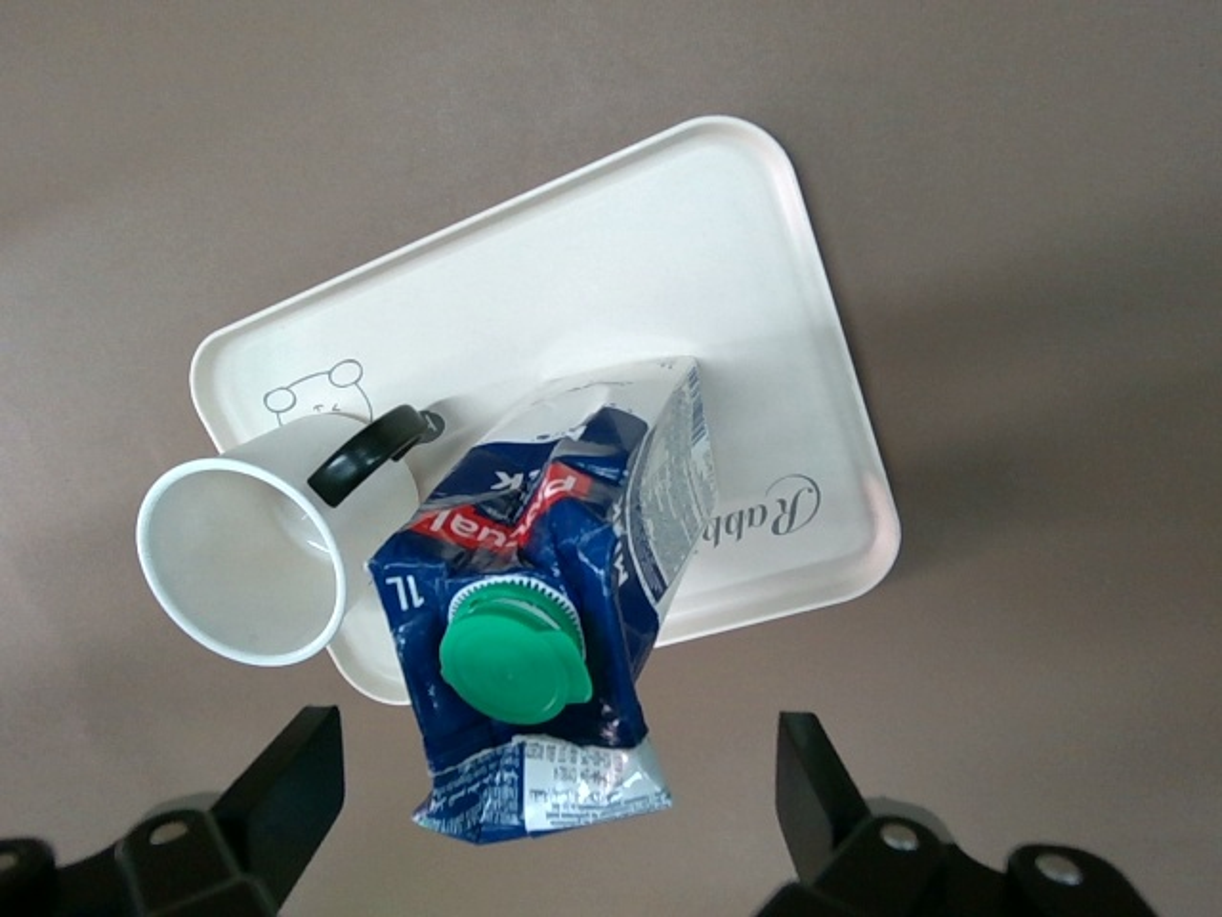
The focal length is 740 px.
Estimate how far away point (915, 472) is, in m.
0.330
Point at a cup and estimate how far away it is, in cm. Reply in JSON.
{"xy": [256, 535], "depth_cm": 37.0}
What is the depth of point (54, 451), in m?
0.416
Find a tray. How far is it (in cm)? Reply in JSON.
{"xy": [673, 247], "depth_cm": 31.5}
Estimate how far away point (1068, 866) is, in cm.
9.5
